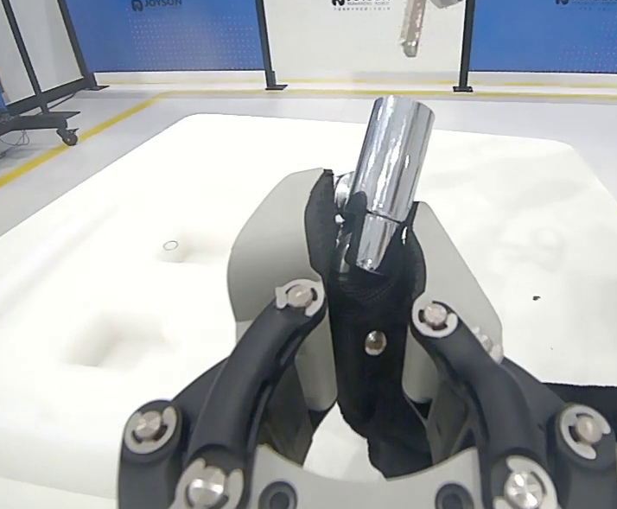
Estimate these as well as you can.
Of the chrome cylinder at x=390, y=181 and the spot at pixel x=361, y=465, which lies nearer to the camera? The closer one is the chrome cylinder at x=390, y=181.
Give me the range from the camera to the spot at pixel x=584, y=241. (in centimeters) It's 35.4 centimeters away.
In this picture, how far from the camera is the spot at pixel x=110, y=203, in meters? It's 0.371 meters away.
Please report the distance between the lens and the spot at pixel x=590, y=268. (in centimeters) It's roughly 32.5 centimeters from the lens.
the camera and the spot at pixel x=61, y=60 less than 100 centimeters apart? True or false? false
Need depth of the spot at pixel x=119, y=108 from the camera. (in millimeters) 3018 millimeters or so.
